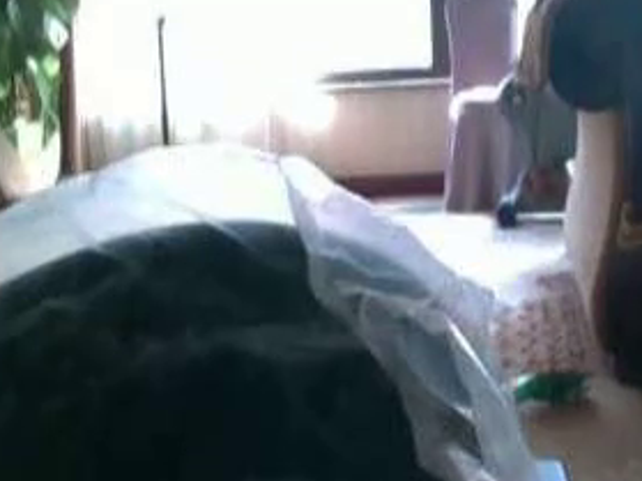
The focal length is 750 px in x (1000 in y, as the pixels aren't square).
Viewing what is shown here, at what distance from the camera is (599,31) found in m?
1.444

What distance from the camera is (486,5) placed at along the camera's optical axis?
3914mm

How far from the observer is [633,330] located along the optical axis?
1501 millimetres

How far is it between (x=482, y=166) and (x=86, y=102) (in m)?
2.288

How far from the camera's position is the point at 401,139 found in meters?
4.144

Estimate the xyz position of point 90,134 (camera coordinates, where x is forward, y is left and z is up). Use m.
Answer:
(4.485, 1.264, 0.446)

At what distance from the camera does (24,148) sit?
3773mm

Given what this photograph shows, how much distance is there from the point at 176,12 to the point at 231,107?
19.14 inches

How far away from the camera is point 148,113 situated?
4.386 metres

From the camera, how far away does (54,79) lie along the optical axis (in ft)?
12.562

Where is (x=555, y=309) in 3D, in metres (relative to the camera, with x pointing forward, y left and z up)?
(2.024, -0.655, -0.146)

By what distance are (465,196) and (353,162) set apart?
850mm

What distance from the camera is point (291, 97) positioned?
4.229 m

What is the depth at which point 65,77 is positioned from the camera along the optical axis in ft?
14.412

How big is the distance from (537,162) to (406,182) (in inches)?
42.29

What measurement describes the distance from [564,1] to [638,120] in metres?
0.238

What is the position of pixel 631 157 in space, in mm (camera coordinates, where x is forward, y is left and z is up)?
(1464, -638, 128)
